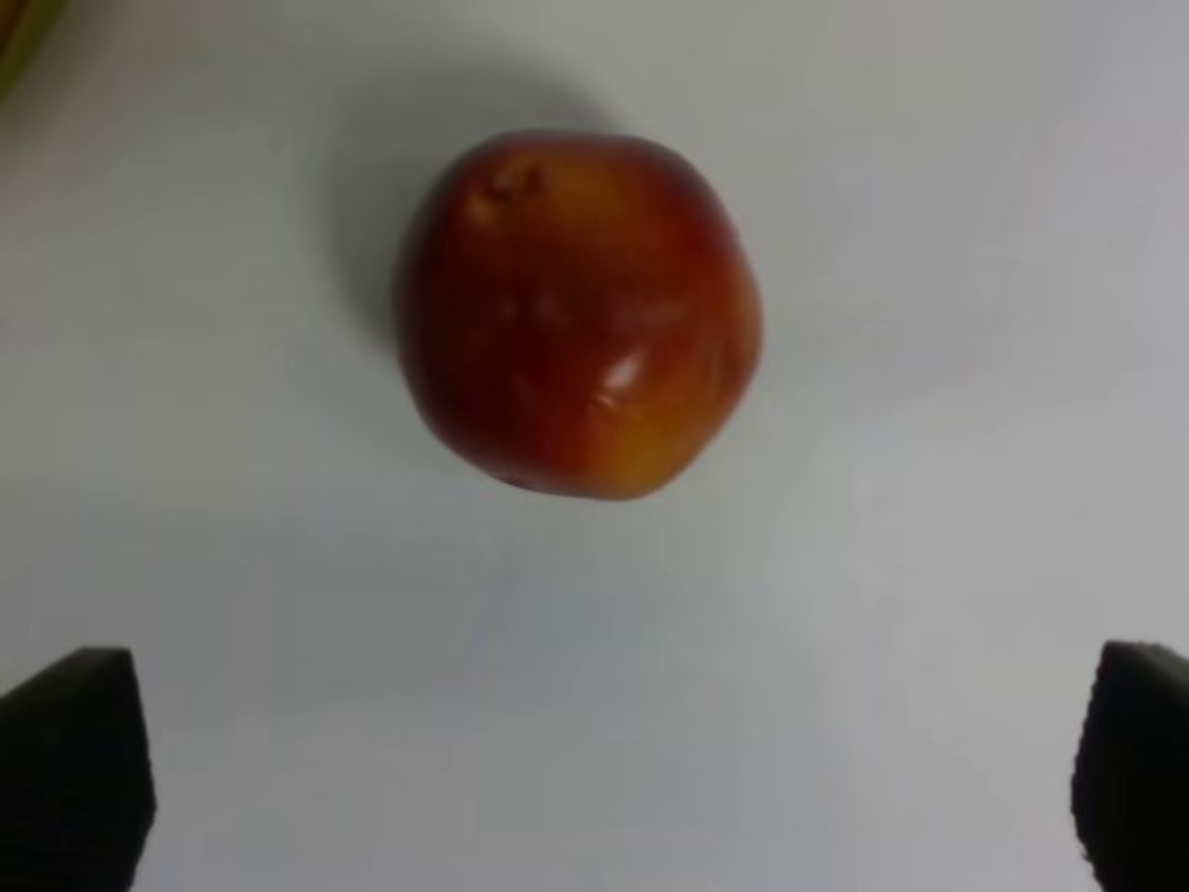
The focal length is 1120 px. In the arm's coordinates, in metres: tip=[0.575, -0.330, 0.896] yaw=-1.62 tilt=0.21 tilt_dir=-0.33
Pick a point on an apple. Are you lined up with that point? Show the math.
Apple: pixel (576, 301)
Spot straight below the gripper: (570, 457)
Error right in the image ≈ -0.001 m
Error up in the image ≈ 0.042 m
Image right, in the arm's axes = (cos(yaw), sin(yaw)) = (cos(-1.62), sin(-1.62)) = (-0.049, -0.999)
Image up, in the arm's axes = (-sin(yaw), cos(yaw)) = (0.999, -0.049)
Move = error right × image right + error up × image up = -0.001 × (-0.049, -0.999) + 0.042 × (0.999, -0.049) = (0.042, -0.001) m
New position = tip + move = (0.575, -0.330) + (0.042, -0.001) = (0.617, -0.331) m
Distance to move = √(0.042² + (-0.001)²) = 0.042 m
Lined up (within 0.02 m)? 0.042 ≥ 0.02, so no
